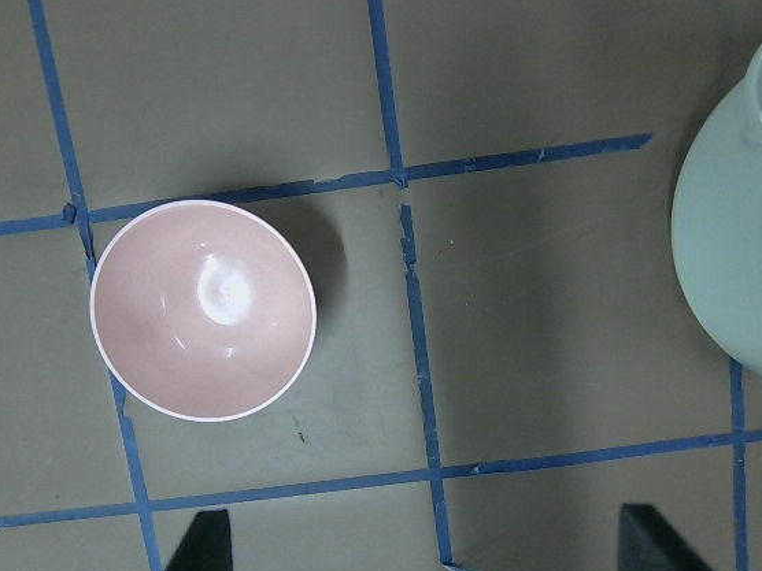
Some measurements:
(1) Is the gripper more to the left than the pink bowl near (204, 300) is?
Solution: No.
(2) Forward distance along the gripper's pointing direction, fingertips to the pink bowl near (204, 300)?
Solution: Approx. 13 in.
